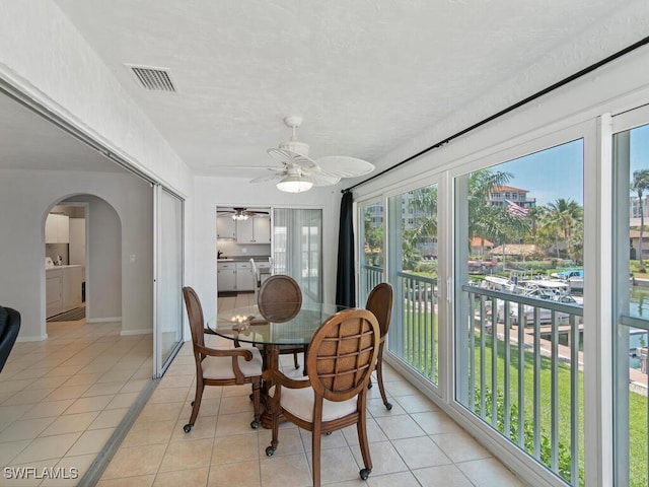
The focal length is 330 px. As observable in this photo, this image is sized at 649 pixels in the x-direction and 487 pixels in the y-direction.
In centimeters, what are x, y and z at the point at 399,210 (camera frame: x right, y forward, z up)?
(80, 354, 36)

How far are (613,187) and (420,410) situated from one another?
2060 millimetres

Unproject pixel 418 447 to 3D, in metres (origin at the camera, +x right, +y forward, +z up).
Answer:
(0.62, 2.16, -1.34)

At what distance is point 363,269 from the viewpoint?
15.1ft

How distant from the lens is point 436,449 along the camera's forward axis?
2.14 metres

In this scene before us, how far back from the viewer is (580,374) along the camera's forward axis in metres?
1.65

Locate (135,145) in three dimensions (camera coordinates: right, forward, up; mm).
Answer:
(-1337, 2318, 692)

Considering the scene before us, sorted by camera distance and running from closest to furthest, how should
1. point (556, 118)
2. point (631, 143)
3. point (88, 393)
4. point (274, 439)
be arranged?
point (631, 143), point (556, 118), point (274, 439), point (88, 393)

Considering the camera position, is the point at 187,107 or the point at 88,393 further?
the point at 88,393

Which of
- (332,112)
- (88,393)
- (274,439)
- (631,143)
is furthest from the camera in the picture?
(88,393)

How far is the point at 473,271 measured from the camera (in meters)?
2.42

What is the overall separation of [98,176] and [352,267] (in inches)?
149

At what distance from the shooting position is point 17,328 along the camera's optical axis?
2184 mm

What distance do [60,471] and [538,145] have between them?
3.33m

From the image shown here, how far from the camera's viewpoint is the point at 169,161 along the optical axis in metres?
3.31

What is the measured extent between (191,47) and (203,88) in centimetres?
46

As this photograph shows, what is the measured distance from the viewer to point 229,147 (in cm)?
336

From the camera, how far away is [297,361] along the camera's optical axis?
3693 mm

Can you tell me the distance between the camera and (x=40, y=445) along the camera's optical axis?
2.17 metres

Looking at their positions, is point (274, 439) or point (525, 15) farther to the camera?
point (274, 439)

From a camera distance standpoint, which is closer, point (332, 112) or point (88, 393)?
point (332, 112)

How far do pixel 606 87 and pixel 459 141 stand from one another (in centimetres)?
102

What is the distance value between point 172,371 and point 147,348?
1.01 meters
